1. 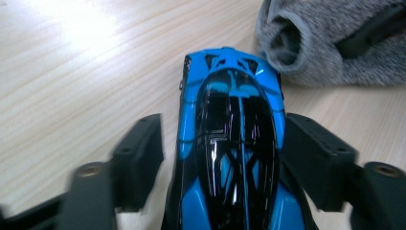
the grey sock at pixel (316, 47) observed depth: 0.133 m
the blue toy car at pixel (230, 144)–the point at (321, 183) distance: 0.042 m
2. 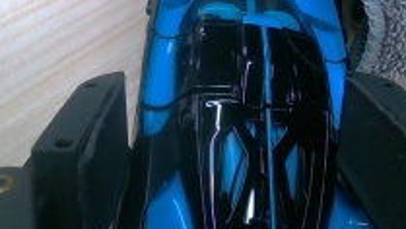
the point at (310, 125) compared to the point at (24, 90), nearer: The point at (310, 125)
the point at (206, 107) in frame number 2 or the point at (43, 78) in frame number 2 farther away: The point at (43, 78) in frame number 2
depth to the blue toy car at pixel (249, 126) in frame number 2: 0.103 m
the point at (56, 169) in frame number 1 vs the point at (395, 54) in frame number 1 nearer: The point at (56, 169) in frame number 1
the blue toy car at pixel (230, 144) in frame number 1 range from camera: 0.100 m
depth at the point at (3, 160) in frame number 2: 0.121 m
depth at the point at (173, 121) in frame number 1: 0.141 m
